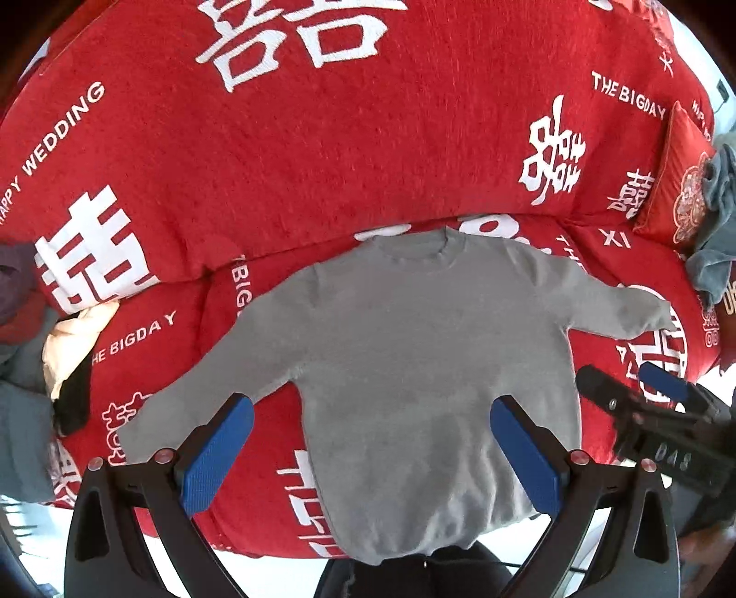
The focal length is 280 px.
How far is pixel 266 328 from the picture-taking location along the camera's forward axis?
0.389 m

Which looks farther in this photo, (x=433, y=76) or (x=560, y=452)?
(x=433, y=76)

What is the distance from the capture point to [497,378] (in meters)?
0.343

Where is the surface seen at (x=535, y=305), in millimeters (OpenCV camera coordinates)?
(262, -13, 388)

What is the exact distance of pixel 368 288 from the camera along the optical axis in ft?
1.360

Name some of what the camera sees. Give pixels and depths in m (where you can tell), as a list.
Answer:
- grey-blue cloth (717,225)
- sweater (428,377): 0.352 m

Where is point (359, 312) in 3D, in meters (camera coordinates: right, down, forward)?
(-0.013, -0.001, 0.394)

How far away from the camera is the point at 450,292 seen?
0.407 metres

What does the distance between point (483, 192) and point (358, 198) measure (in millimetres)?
200

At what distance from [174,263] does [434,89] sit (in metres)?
0.484

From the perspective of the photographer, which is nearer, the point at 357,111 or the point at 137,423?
the point at 357,111

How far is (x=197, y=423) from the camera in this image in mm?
350

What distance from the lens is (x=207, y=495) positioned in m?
0.075

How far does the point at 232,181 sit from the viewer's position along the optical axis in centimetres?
32.1

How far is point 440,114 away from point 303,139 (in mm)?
179

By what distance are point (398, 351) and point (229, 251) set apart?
31.5 centimetres

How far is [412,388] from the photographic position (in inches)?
13.68

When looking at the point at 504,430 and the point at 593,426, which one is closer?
the point at 504,430
